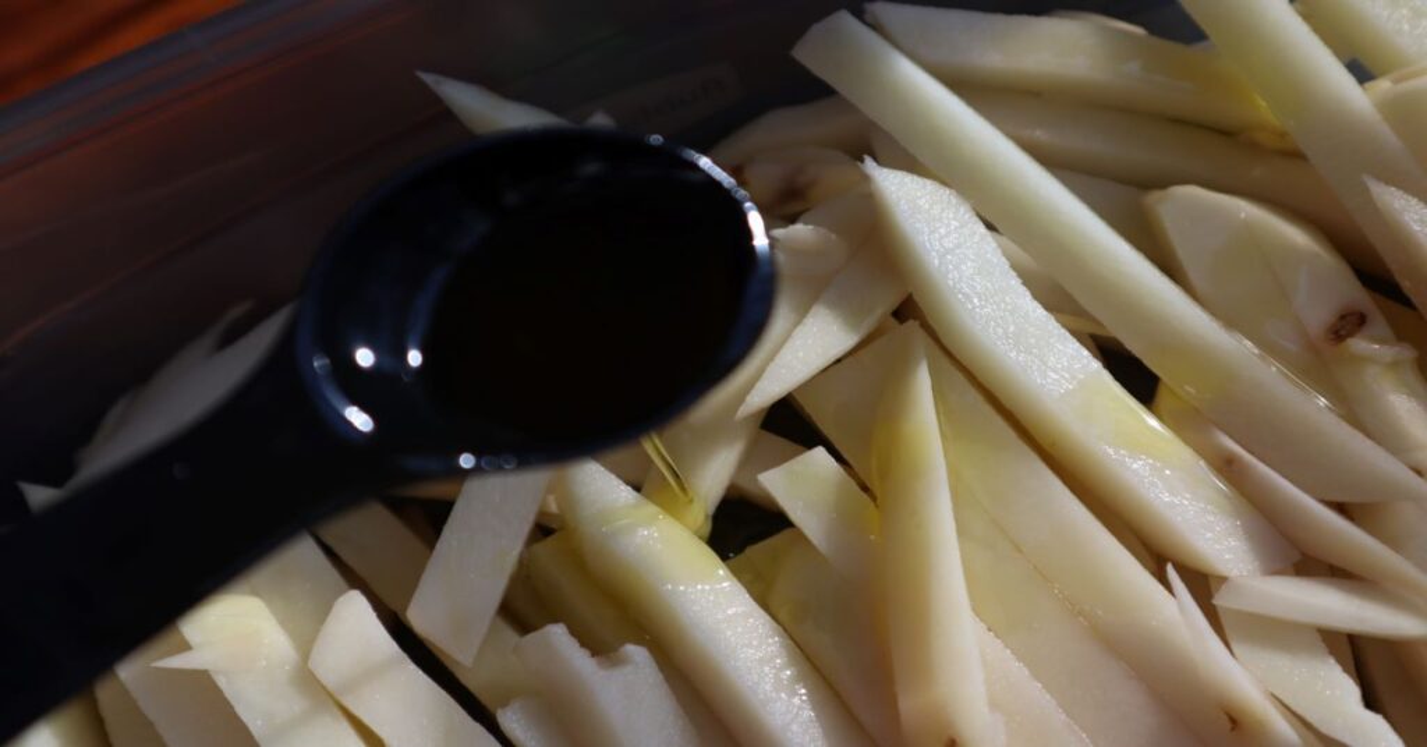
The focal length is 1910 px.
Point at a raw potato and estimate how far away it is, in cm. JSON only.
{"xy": [1065, 389], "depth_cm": 21.6}
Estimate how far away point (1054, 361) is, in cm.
21.8
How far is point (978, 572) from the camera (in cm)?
21.3
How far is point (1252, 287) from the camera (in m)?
0.232
